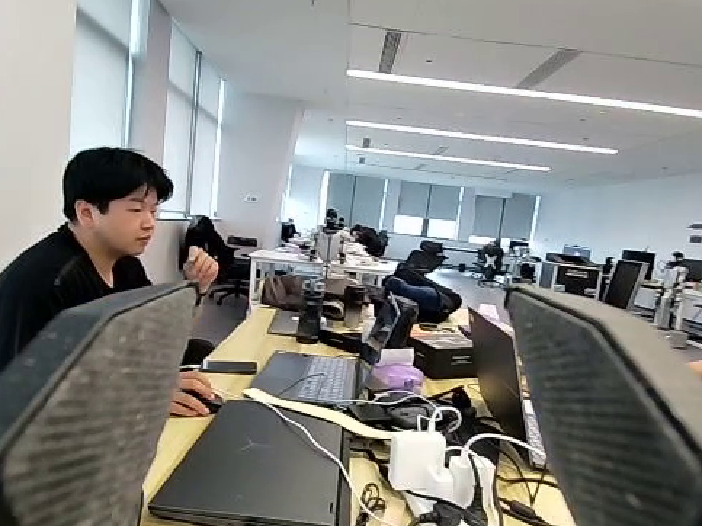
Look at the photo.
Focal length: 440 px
front-most of the point at 380,499, the point at 446,388 - the point at 380,499
depth reading for the point at 340,337 - 58.1 in
the point at 269,346 camera depth - 54.2 in
range to the point at 233,493 - 23.8 in
less depth (the point at 587,398 vs the point at 122,199) - the point at 587,398
real distance the point at 380,499 to the point at 122,199 - 31.6 in
